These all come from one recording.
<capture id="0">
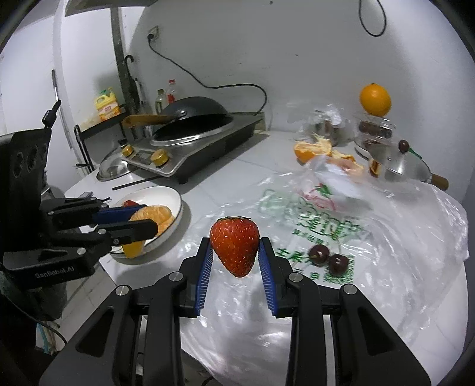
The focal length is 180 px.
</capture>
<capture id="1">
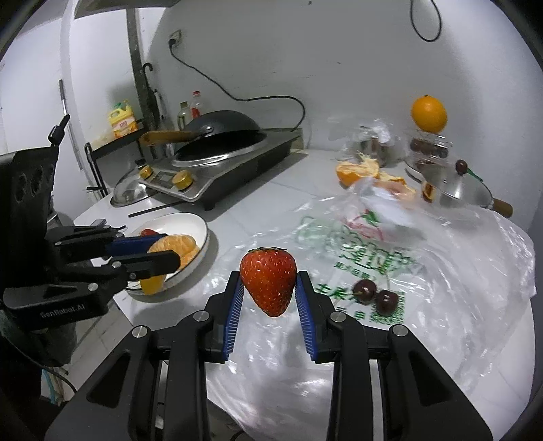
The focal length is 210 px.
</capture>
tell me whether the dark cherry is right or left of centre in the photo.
Right.

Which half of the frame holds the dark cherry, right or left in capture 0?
Right.

